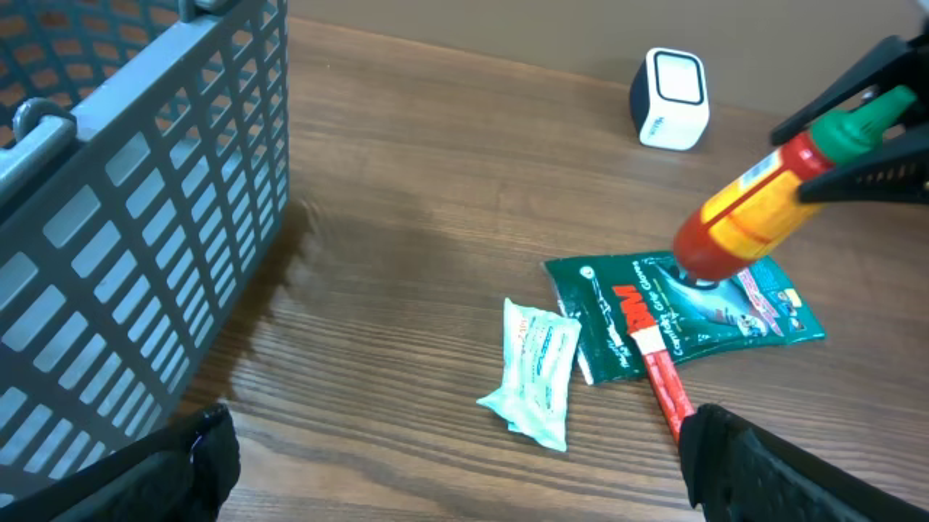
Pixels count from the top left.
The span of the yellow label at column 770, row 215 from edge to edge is 0.060 m.
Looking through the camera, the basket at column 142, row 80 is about 0.188 m away.
